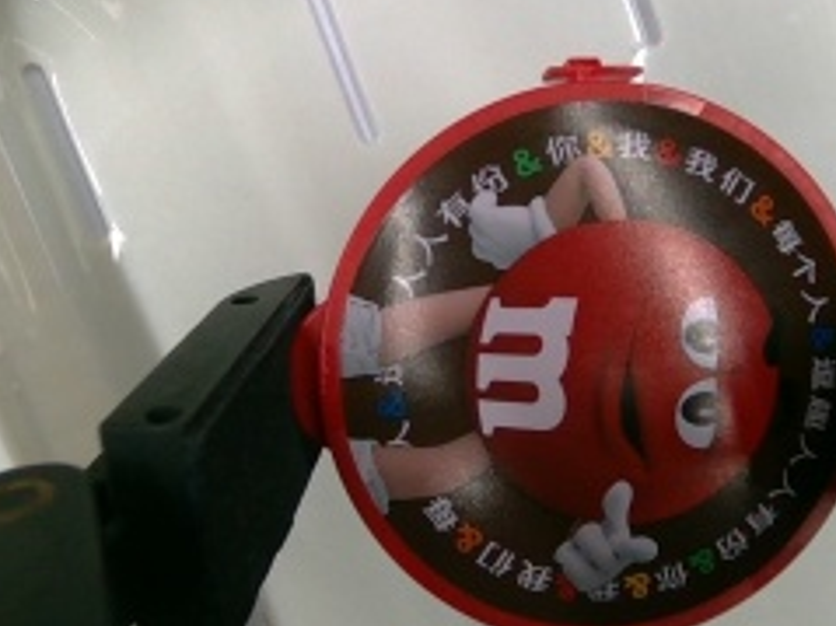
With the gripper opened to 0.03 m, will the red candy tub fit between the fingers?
no
